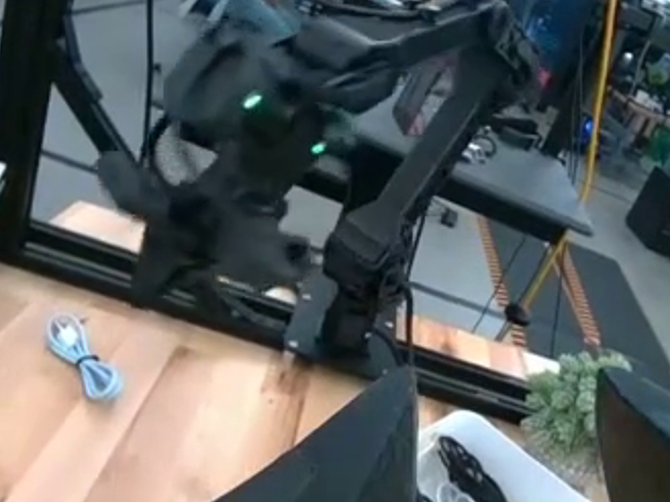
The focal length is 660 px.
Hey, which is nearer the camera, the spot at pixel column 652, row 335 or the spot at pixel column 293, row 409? spot at pixel column 293, row 409
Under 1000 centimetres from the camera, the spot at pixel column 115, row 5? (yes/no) yes
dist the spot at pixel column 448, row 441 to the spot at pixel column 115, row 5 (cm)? 481.0
